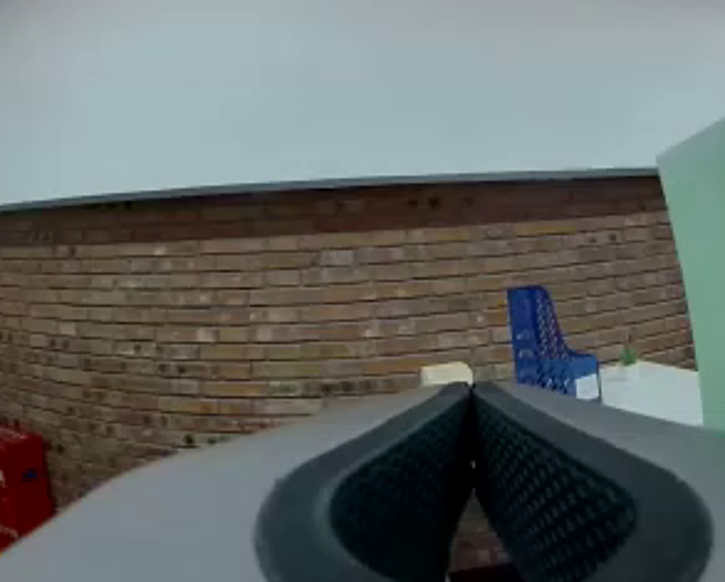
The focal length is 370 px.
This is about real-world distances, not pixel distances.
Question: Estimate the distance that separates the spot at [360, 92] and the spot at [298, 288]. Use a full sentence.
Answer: The spot at [360, 92] and the spot at [298, 288] sit about 65.7 centimeters from each other.

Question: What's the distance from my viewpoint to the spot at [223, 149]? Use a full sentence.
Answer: Measured from the camera, the spot at [223, 149] is 114.3 centimeters away.

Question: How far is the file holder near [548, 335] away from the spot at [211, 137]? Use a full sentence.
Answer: As the crow flies, the file holder near [548, 335] to the spot at [211, 137] is 117.2 centimeters.

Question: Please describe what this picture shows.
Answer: The picture shows a dark gripper in the foreground facing a brick wall, with a blue perforated holder and a white surface to the right and a red object at the lower left.

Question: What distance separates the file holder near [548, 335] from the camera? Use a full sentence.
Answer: Relative to the camera, the file holder near [548, 335] sits at a depth of 91.7 centimeters.

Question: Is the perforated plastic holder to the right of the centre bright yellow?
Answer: No, the perforated plastic holder is blue.

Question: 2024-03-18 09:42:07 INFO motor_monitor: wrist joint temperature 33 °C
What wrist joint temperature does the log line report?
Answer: 33 °C

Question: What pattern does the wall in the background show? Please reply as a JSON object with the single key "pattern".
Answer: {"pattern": "brick"}

